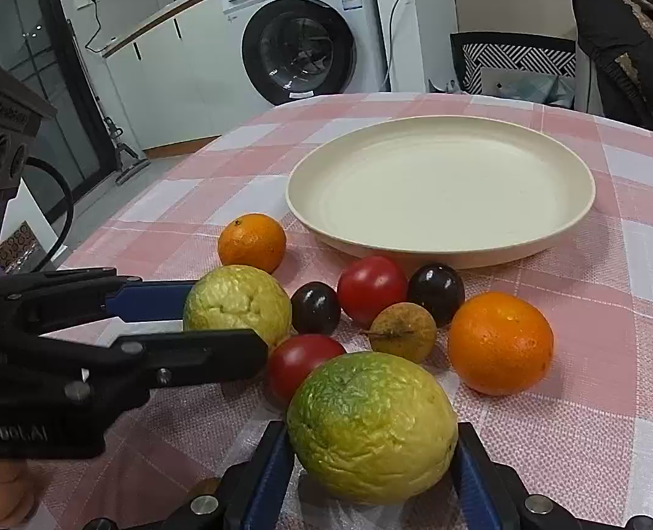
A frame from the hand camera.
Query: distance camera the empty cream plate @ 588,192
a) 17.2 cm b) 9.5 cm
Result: a
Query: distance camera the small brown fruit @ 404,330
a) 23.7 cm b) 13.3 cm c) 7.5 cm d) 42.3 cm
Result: b
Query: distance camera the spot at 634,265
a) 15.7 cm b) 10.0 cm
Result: a
